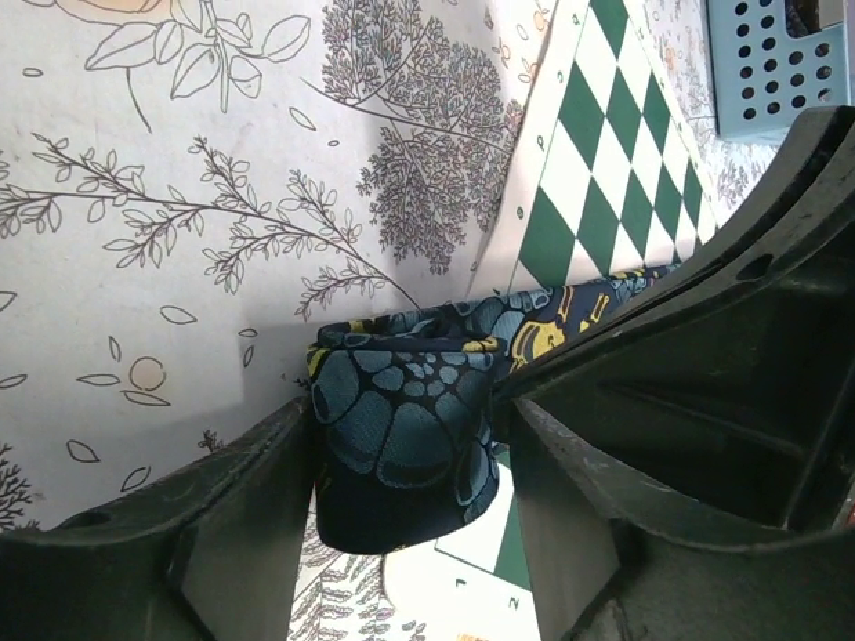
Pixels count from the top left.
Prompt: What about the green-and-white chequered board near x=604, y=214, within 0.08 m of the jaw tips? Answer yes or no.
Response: no

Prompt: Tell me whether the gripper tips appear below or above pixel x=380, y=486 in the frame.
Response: Above.

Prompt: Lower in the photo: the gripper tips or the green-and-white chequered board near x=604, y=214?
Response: The gripper tips.

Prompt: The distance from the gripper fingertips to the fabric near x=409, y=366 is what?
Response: Roughly 0.9 in.

